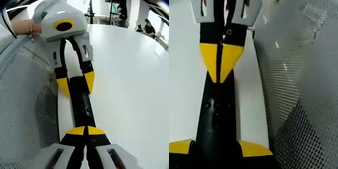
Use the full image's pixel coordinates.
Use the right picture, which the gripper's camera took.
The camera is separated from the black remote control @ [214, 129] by 12.7 centimetres.
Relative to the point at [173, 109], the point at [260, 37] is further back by 14.4 centimetres.
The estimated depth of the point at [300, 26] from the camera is 19.9 centimetres.
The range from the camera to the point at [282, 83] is 19.9 centimetres.
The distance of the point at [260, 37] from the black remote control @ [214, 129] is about 22.0 centimetres.
